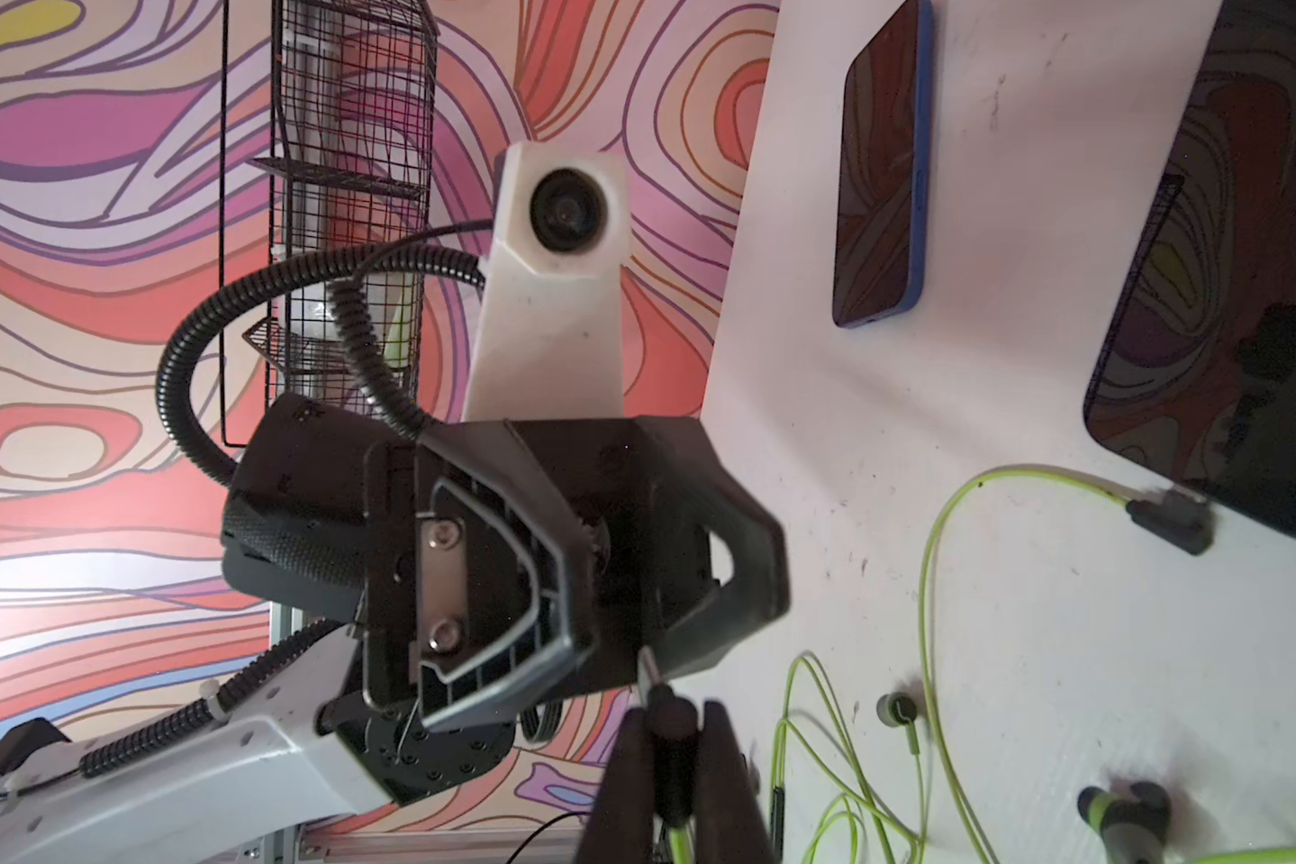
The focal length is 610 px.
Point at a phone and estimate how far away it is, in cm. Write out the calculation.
Pixel: (887, 86)
Edge pixels: (875, 319), (893, 15)
Apparent size = sqrt((893 - 875)^2 + (319 - 15)^2) = 305 px
Actual size: about 15.2 cm
Depth = focal length * actual size / apparent size = 610 * 15.2 / 305 = 30.4 cm
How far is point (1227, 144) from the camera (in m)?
0.159
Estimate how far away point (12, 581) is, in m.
0.554
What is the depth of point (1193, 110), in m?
0.168
